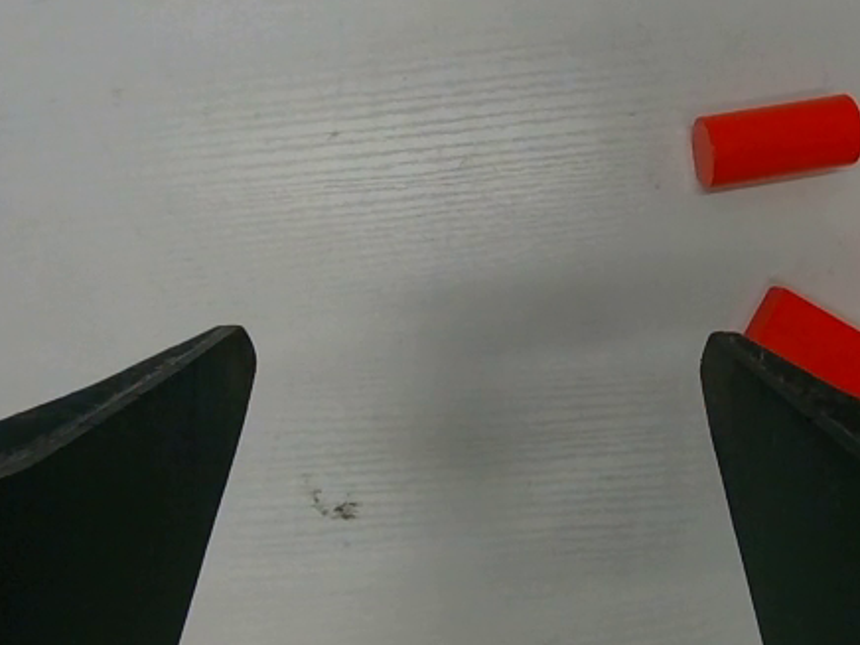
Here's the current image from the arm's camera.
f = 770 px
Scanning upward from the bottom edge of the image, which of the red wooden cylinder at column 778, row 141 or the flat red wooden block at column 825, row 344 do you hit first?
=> the flat red wooden block
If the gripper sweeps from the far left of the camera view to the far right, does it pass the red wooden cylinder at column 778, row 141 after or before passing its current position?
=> after
